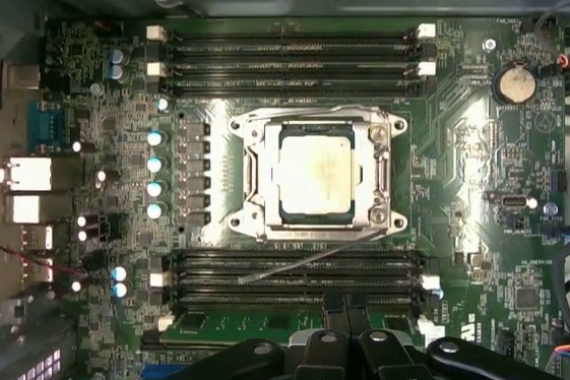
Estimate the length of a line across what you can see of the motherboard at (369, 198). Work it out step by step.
Actual size ≈ 28.6 cm
Edges: (71, 206), (563, 194)
Apparent size = sqrt((563 - 71)^2 + (206 - 194)^2) = 492 px
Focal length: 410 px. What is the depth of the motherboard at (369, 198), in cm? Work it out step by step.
Depth = focal length * actual size / apparent size = 410 * 28.6 / 492 = 23.8 cm
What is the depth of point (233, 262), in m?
0.232
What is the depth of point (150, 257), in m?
0.217
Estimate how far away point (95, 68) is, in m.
0.235
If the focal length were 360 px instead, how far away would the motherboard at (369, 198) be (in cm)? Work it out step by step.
Depth = focal length * actual size / apparent size = 360 * 28.6 / 492 = 20.9 cm
